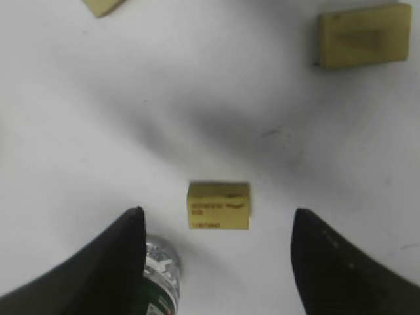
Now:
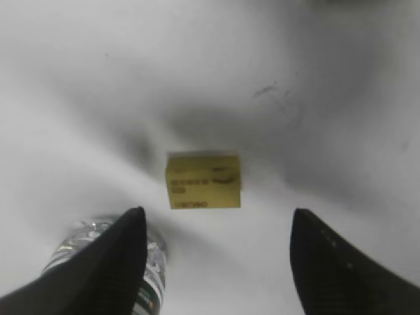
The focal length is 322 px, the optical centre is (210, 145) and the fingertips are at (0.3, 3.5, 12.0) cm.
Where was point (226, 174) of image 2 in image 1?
[238, 200]
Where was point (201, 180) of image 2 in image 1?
[216, 205]
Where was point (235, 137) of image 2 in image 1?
[247, 169]
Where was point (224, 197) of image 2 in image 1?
[235, 219]
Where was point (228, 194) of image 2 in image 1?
[238, 217]
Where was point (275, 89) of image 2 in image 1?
[279, 132]
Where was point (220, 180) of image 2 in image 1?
[232, 205]
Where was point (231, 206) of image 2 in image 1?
[240, 228]
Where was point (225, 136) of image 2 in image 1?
[238, 168]
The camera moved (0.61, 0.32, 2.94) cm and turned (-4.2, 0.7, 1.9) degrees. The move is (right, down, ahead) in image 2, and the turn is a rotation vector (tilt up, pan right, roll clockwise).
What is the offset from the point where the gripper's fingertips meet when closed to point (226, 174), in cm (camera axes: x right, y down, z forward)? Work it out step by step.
Same point in image 1: (238, 200)
Lens distortion: small
Corrected for the turn = (238, 200) rotated by (4.2, -0.7, -1.9) degrees = (235, 175)
Disparity in x = 235 − 226 = 9 px, too small to triangulate
Estimated depth ≈ 13.9 cm
Right of the camera = (x − centre x) × depth / focal length = (226 − 210) × 13.9 / 322 = 0.7 cm
Down from the camera = (y − centre y) × depth / focal length = (174 − 145) × 13.9 / 322 = 1.3 cm
Offset = (right, down, depth) − fingertips = (0.7, 1.3, 13.9) − (0.3, 3.5, 12.0) = (0.4, -2.2, 1.9) cm
Is that point where the fingertips would close? no
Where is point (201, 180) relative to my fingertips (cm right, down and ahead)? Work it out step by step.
Same point in image 1: (216, 205)
Lens distortion: small
Corrected for the turn = (216, 205) rotated by (4.2, -0.7, -1.9) degrees = (214, 181)
Disparity in x = 214 − 201 = 13 px
Pixels from centre = 214 − 210 = 4 px
Depth = (focal length × move right − pixels from centre × move ahead) / disparity = (322 × 0.61 − 4 × 2.94) / 13 = (196.42 − 11.76) / 13 = 184.66 / 13 = 14.2 cm
Right of the camera = (x − centre x) × depth / focal length = (201 − 210) × 14.2 / 322 = -0.4 cm
Down from the camera = (y − centre y) × depth / focal length = (180 − 145) × 14.2 / 322 = 1.5 cm
Offset = (right, down, depth) − fingertips = (-0.4, 1.5, 14.2) − (0.3, 3.5, 12.0) = (-0.7, -2.0, 2.2) cm
Is that point where the fingertips would close? no
